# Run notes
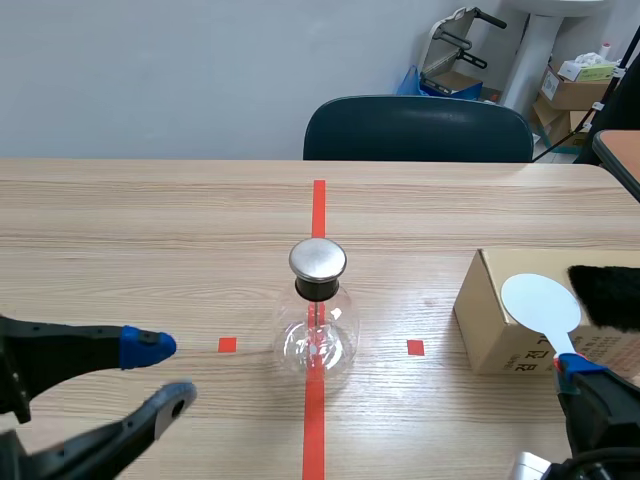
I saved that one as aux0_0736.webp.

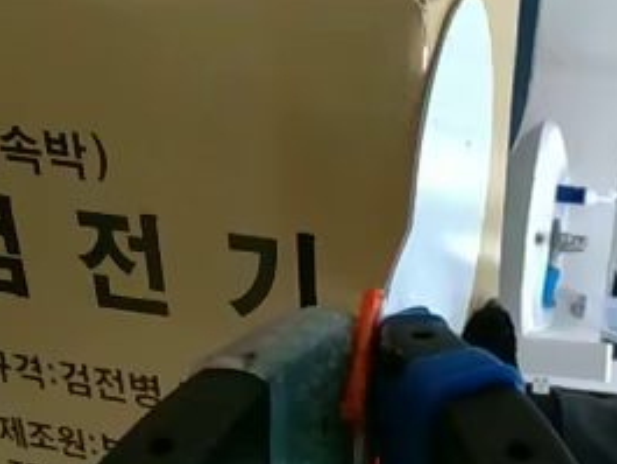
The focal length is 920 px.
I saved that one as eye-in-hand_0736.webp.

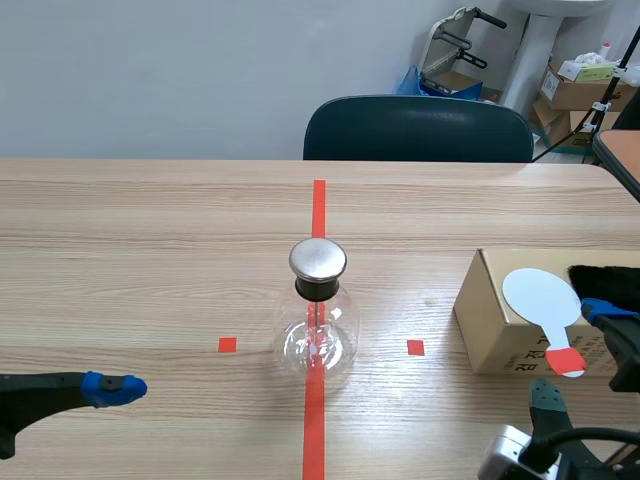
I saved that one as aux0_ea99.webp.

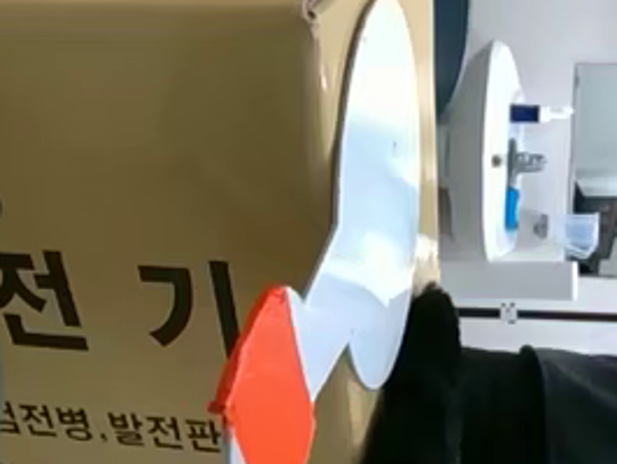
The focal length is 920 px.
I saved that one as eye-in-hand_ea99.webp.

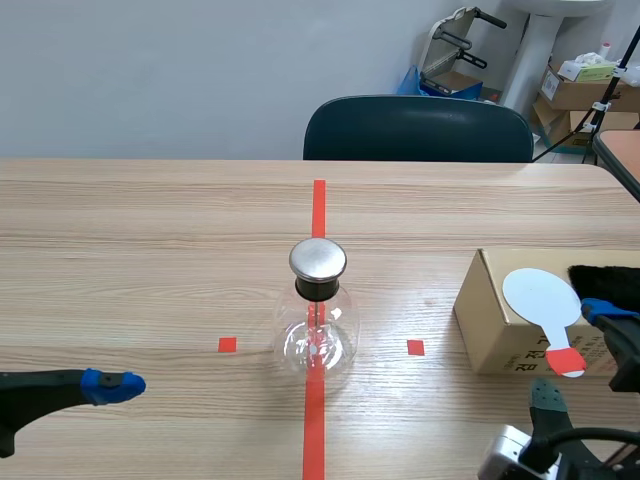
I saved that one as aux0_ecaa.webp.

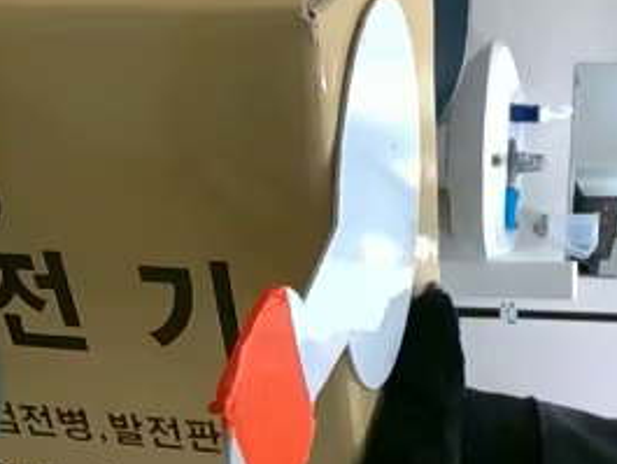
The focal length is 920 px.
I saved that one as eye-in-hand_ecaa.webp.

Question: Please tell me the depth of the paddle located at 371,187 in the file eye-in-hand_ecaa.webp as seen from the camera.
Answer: Around 15.1 cm.

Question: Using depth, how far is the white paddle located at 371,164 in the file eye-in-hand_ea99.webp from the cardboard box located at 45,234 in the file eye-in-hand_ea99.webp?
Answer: Around 5.2 cm.

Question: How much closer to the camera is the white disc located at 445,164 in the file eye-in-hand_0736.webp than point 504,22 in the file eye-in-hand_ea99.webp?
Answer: 248.4 cm.

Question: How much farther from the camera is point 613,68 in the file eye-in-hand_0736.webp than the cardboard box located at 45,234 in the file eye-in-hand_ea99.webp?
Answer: 242.8 cm.

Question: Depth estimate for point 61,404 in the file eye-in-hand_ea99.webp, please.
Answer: Around 16.9 cm.

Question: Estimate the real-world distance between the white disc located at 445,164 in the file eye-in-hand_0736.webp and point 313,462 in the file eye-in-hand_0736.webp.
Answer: Around 6.7 cm.

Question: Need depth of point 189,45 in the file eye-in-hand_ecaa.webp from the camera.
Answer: Around 13.0 cm.

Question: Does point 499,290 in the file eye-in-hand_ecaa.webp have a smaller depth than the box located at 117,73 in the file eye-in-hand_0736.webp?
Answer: No.

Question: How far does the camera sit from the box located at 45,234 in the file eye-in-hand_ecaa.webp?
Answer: Around 15.1 cm.

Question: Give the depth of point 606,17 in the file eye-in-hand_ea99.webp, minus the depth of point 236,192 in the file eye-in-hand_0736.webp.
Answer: 239.5 cm.

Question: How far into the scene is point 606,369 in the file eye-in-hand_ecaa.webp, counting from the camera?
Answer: Around 244.9 cm.

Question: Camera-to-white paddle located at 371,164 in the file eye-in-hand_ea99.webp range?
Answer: Around 15.0 cm.

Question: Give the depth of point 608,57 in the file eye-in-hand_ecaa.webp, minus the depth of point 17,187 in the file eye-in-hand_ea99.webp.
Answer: 239.5 cm.

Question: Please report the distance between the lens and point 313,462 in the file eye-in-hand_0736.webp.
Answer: Around 10.1 cm.

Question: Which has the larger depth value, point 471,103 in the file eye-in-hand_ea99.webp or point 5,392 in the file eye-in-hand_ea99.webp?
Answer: Point 471,103 in the file eye-in-hand_ea99.webp.

